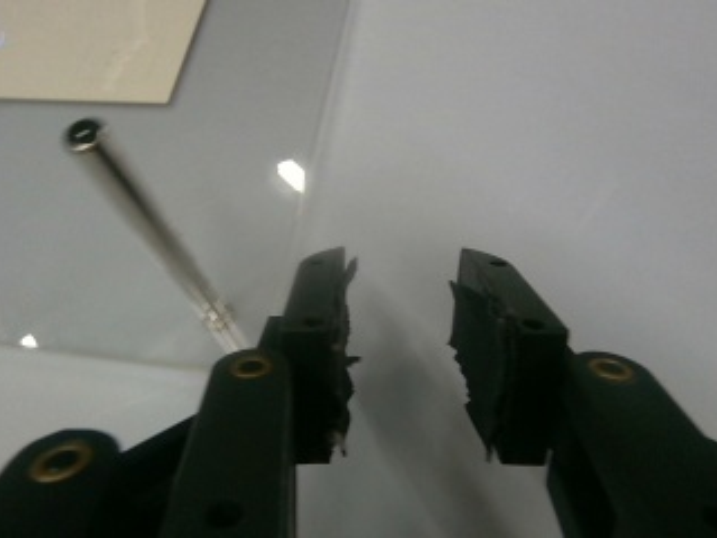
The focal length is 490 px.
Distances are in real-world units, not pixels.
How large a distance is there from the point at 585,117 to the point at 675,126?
29 millimetres

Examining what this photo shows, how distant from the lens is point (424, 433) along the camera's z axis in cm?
11.8

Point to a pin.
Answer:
(149, 236)

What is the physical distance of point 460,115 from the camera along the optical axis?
166 mm

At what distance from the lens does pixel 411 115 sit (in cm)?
16.6

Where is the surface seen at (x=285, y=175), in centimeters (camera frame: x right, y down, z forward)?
(-2.3, -3.0, 15.5)

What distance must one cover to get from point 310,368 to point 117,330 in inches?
3.20

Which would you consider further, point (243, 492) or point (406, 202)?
point (406, 202)

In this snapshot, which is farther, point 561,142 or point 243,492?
point 561,142

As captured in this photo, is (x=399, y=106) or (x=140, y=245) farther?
(x=399, y=106)

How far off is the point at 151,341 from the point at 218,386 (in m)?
0.072

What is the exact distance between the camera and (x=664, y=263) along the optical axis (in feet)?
0.455

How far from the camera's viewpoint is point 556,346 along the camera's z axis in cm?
7.0

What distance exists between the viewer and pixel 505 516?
0.359 ft

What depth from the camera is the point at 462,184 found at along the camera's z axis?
0.499 ft

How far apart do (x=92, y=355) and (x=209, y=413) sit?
0.084 meters

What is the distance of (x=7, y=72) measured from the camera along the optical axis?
0.587 feet

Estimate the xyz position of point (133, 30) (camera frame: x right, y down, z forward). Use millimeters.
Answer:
(-89, -94, 190)
